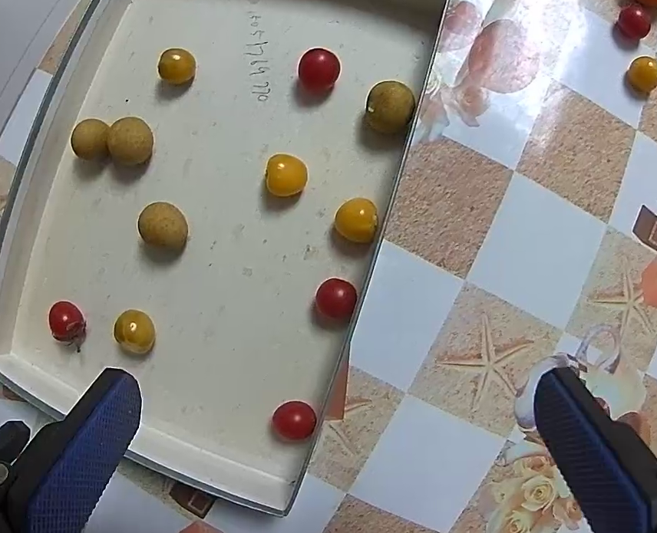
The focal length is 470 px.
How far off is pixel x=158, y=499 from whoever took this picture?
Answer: 0.245 m.
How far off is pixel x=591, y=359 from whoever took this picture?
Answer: 0.229 m.
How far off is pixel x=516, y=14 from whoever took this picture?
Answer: 0.243 m.
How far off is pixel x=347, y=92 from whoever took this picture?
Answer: 0.246 m.
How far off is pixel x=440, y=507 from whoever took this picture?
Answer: 0.233 m.
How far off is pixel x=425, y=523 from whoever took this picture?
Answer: 0.233 m.
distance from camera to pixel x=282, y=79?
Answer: 0.249 m.
